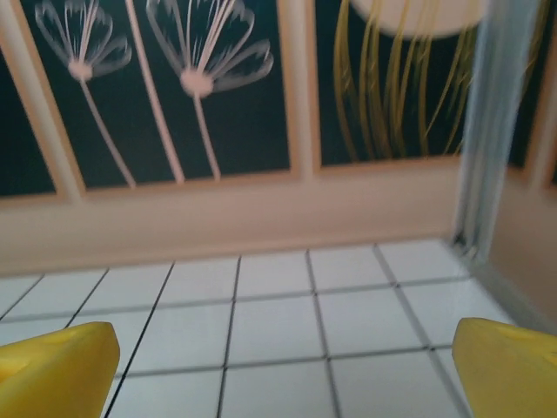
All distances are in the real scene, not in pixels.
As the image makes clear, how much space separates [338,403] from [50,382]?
0.897ft

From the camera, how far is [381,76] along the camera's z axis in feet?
1.489

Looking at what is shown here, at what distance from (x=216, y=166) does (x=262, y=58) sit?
0.525 ft

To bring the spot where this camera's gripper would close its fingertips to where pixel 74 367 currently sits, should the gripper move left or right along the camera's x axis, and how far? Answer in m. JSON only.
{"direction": "left", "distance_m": 0.047}

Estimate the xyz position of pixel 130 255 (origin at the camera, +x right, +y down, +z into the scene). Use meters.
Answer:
(-0.238, 0.069, 0.554)

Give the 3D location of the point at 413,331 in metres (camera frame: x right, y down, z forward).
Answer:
(0.140, 0.123, 0.353)

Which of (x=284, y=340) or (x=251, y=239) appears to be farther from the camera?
(x=251, y=239)

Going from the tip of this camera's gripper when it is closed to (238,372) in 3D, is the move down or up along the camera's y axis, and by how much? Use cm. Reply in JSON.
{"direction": "down", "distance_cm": 11.8}

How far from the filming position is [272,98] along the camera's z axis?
46.3 centimetres

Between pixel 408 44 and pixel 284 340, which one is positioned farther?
pixel 408 44

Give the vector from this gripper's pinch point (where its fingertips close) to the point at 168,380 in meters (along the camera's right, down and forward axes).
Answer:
(-0.107, 0.126, 0.233)

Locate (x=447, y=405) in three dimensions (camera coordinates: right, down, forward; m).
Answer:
(0.139, 0.158, 0.279)

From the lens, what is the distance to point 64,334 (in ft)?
0.269

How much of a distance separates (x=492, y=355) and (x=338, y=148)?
43.7 centimetres

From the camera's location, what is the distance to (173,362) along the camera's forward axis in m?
0.344

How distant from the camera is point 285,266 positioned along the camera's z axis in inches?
18.88

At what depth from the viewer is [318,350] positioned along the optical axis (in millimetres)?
342

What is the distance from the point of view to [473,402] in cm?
8.4

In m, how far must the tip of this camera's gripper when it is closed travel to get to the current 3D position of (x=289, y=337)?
0.285

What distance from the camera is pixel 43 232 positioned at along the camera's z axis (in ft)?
1.763

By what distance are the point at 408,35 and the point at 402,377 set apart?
39.9 cm

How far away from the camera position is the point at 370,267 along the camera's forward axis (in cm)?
46.0

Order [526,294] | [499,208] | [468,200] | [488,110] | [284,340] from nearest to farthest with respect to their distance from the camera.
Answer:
1. [284,340]
2. [526,294]
3. [488,110]
4. [499,208]
5. [468,200]

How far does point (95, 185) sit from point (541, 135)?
592 mm

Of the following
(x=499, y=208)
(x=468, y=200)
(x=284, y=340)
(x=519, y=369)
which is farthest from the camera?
(x=468, y=200)

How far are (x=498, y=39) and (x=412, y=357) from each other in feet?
1.293
